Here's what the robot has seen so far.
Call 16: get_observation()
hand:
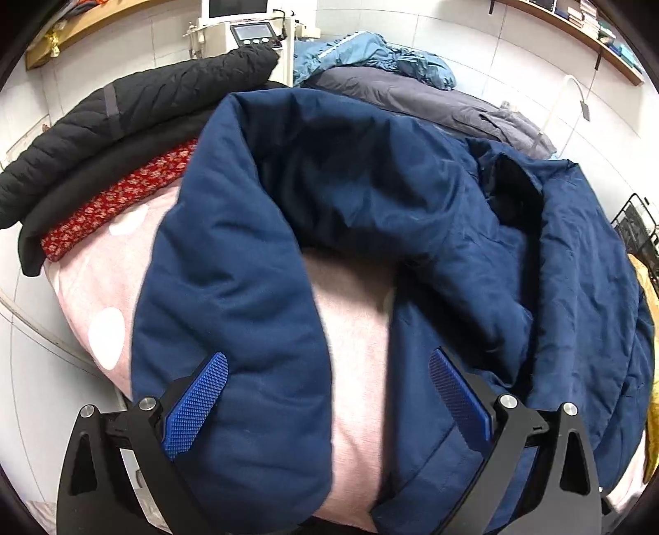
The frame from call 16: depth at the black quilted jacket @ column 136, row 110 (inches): 8
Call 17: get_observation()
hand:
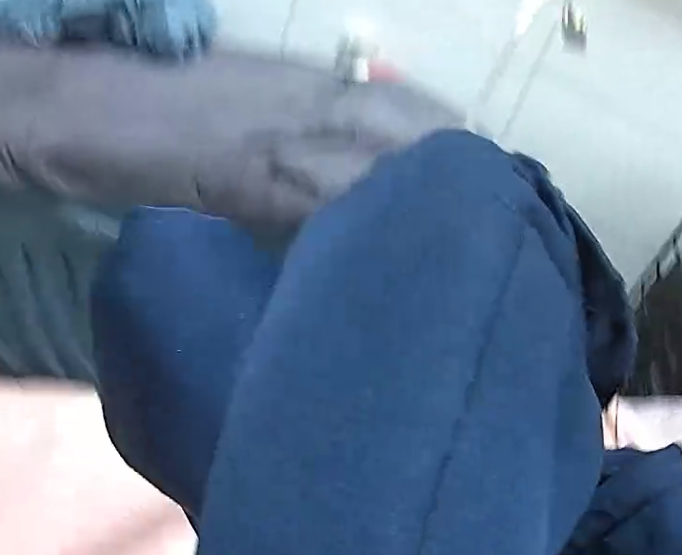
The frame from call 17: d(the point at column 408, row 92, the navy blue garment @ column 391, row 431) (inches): 50
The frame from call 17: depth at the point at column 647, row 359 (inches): 52
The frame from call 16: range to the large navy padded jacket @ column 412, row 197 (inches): 7
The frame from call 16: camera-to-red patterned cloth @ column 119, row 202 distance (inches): 10
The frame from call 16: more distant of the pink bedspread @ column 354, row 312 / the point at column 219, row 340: pink bedspread @ column 354, row 312
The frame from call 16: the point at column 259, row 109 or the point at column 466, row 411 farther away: point at column 259, row 109
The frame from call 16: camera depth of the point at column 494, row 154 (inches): 11
